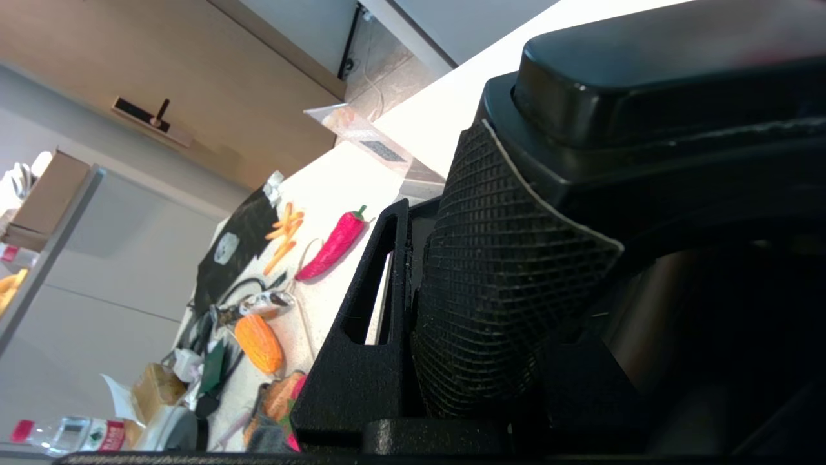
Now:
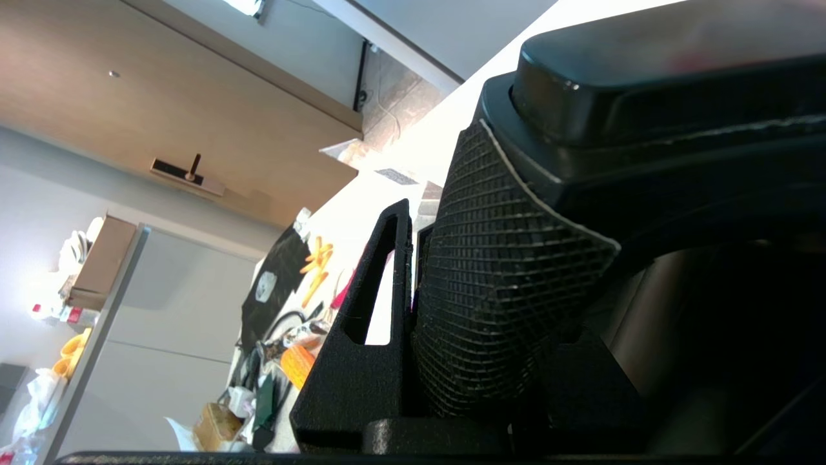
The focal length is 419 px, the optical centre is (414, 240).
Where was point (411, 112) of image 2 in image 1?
[397, 89]
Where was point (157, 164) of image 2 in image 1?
[120, 103]
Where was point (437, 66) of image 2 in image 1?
[431, 45]
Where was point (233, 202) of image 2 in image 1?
[200, 155]
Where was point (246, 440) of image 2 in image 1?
[189, 406]
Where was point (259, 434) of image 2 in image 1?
[203, 401]
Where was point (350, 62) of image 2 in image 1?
[340, 28]
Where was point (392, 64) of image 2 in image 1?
[384, 36]
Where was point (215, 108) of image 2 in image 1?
[190, 52]
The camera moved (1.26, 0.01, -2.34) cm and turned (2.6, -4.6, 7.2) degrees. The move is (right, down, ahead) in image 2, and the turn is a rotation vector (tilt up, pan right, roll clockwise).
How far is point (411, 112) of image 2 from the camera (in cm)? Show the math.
Same point in image 1: (397, 89)
Lens distortion: small
With the camera's turn undone = (397, 89) rotated by (-2.6, 4.6, -7.2) degrees = (413, 112)
Shift in x = 413 − 411 = 2 px, too small to triangulate
Estimated depth ≈ 265.1 cm
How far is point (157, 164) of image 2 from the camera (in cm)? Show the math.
Same point in image 1: (120, 103)
Lens distortion: small
With the camera's turn undone = (120, 103) rotated by (-2.6, 4.6, -7.2) degrees = (158, 163)
Shift in x = 158 − 157 = 1 px, too small to triangulate
Estimated depth ≈ 210.9 cm
